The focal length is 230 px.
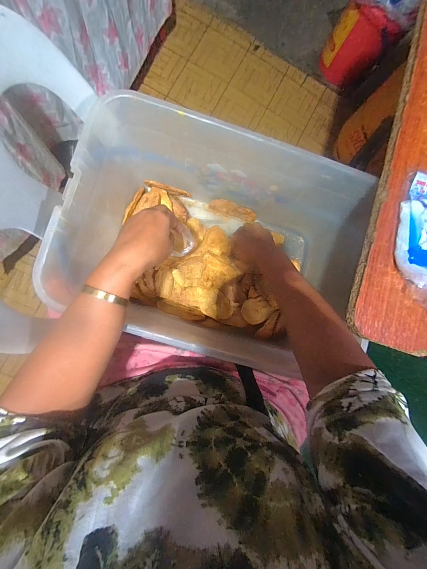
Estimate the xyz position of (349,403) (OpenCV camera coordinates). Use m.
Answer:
(0.142, 0.124, 0.239)

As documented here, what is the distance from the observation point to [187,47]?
1.017 metres

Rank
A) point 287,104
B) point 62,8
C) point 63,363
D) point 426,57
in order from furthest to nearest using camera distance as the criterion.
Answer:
point 287,104 > point 62,8 > point 426,57 > point 63,363

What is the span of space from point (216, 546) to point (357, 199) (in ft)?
1.586

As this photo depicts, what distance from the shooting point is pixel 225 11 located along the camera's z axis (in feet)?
3.555

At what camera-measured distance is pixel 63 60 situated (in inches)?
11.86

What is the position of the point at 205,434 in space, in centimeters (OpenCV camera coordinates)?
(-0.9, 16.8, 25.7)

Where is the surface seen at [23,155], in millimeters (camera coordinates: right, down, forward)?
(-527, -356, 637)

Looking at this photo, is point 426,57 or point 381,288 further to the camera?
point 426,57

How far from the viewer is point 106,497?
0.582 ft

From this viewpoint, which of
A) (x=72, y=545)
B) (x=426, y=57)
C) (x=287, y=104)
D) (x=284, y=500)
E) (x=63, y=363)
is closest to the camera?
(x=72, y=545)

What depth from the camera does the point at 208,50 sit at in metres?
1.029

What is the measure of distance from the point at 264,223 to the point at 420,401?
630 mm

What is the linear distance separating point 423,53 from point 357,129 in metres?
0.685

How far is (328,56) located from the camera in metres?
1.083

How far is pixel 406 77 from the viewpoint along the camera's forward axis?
1.158 ft

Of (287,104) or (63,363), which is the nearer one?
(63,363)

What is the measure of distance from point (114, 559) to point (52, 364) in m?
0.173

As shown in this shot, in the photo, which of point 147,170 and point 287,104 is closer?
point 147,170

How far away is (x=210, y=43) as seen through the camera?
1034 mm

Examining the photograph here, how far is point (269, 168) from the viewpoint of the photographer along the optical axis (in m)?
0.393

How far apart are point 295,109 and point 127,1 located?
2.497ft

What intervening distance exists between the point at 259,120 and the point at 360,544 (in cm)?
130.3
